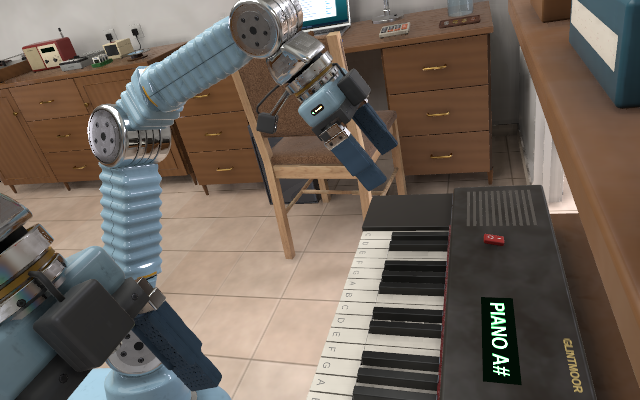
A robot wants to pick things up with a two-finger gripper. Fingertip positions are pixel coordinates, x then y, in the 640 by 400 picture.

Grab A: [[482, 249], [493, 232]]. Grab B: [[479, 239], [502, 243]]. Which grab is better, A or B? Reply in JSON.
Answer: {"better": "A", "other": "slips"}

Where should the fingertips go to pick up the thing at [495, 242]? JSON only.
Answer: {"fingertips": [[485, 254], [498, 228]]}

